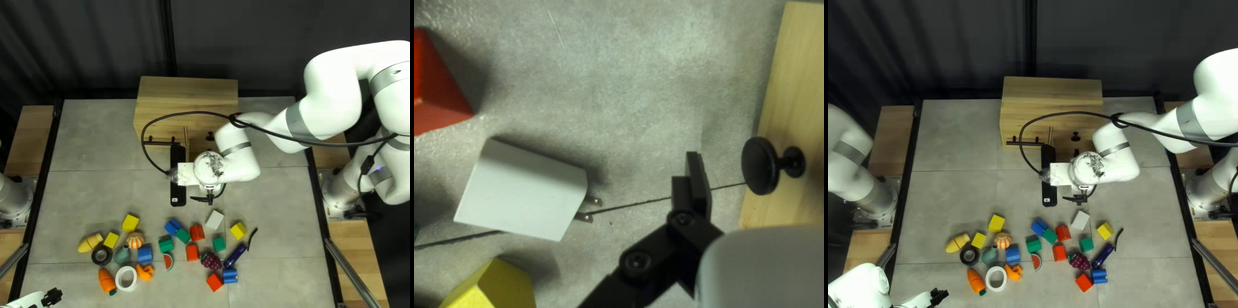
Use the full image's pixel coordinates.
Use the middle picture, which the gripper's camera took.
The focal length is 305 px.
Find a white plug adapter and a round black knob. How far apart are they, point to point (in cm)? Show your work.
White plug adapter: pixel (523, 191), depth ≈ 14.6 cm
Round black knob: pixel (760, 165), depth ≈ 16.4 cm
Difference in the image plane ≈ 12.0 cm
Depth difference = 16.4 - 14.6 = 1.8 cm
Distance = √(difference in the image plane² + depth difference²) = √(12.0² + 1.8²) = 12.1 cm
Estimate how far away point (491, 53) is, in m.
0.136
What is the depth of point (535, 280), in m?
0.208
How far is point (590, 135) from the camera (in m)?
0.169
